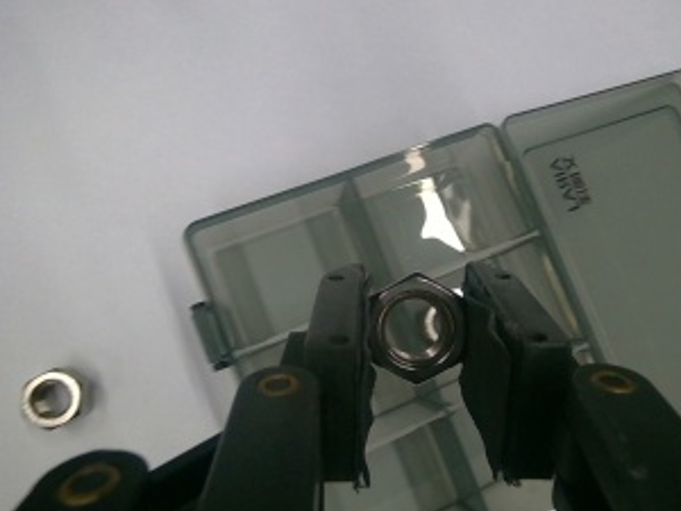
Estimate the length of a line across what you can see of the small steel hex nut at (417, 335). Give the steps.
Actual span: about 2.5 cm
Opposite edges: (417, 273), (417, 382)
Span in the image = 382 - 273 = 109 px
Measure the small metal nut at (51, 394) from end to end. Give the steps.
Actual span: about 2.1 cm
Opposite edges: (41, 374), (66, 423)
Span in the image = sqrt((66 - 41)^2 + (423 - 374)^2) = 55 px
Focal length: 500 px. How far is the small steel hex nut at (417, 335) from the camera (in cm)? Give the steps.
Depth = focal length * actual span / span in the image = 500 * 2.5 / 109 = 11.5 cm
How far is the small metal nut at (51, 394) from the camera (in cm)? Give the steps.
Depth = focal length * actual span / span in the image = 500 * 2.1 / 55 = 19.1 cm
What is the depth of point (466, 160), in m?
0.242
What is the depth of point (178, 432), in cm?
20.4
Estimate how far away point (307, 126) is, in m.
0.232
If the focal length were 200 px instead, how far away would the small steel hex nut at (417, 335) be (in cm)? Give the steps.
Depth = focal length * actual span / span in the image = 200 * 2.5 / 109 = 4.6 cm
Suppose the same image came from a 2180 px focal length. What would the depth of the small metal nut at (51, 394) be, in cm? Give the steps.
Depth = focal length * actual span / span in the image = 2180 * 2.1 / 55 = 83.2 cm
